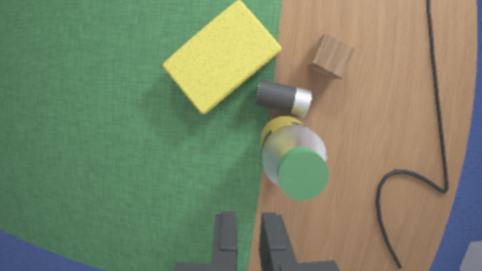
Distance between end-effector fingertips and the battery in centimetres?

15.3 centimeters

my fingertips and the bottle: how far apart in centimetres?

5.0 centimeters

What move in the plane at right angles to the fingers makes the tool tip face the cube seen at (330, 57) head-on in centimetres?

Right: 8.3 centimeters, up: 8.7 centimeters

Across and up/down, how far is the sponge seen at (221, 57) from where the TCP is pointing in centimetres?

Left: 1.6 centimeters, up: 8.5 centimeters

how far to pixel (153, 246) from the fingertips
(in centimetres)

23.5 centimeters

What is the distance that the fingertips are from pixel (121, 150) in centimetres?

22.0 centimeters

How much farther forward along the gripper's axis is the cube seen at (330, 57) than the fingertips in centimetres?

13.3 centimeters

